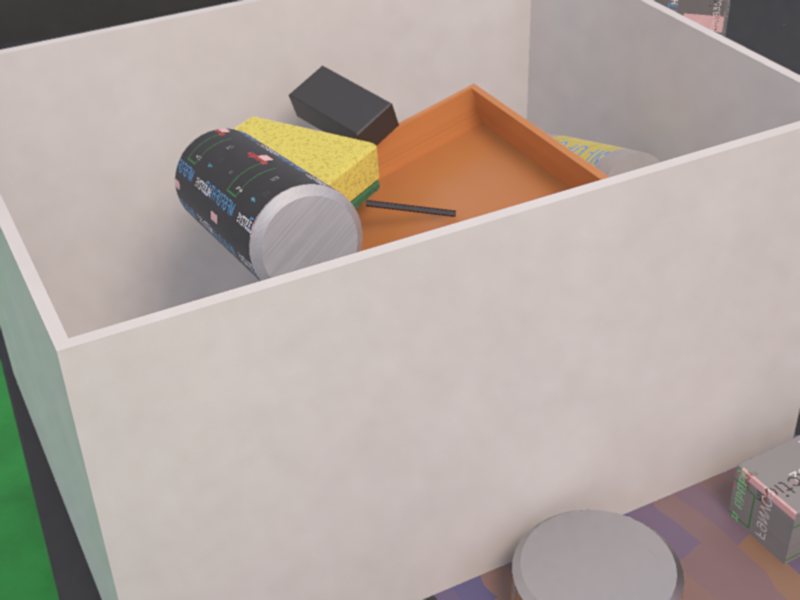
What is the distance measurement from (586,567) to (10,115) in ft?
1.358

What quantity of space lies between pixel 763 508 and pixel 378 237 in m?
0.257

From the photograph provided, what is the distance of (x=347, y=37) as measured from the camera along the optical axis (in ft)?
2.506

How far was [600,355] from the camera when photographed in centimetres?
58.1

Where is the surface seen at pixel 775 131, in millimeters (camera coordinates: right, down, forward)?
(179, -81, 562)

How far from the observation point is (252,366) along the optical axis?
1.583ft

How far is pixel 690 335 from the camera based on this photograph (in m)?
0.607

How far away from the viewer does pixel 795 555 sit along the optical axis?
62.7 cm

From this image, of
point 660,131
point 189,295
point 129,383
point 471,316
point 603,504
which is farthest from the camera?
point 189,295

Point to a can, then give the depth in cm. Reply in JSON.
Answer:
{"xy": [264, 205], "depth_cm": 50.6}

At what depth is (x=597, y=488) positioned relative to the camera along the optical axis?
0.637m

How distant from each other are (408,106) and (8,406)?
43.08 inches

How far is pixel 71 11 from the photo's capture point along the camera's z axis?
1.257 m

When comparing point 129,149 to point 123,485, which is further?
point 129,149

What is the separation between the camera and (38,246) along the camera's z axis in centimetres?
73.8

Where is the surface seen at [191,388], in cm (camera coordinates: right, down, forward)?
(-8.4, 3.6, 47.4)

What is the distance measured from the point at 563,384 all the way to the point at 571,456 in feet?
0.171

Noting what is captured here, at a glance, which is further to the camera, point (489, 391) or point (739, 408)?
point (739, 408)
